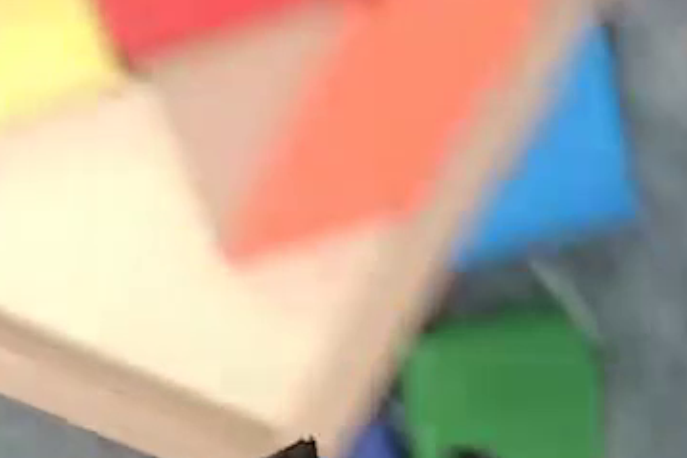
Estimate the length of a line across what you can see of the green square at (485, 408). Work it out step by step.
Physical size ≈ 3.6 cm
Opposite edges: (406, 415), (601, 399)
Apparent size = √((601 − 406)² + (415 − 399)²) = 196 px
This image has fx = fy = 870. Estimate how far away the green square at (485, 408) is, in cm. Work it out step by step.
Depth = focal length × physical size / apparent size = 870 × 3.6 / 196 = 16.0 cm
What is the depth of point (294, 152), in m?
0.14
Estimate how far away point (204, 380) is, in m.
0.16
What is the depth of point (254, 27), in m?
0.14
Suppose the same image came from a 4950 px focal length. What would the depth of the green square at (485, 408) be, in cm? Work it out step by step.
Depth = focal length × physical size / apparent size = 4950 × 3.6 / 196 = 90.9 cm
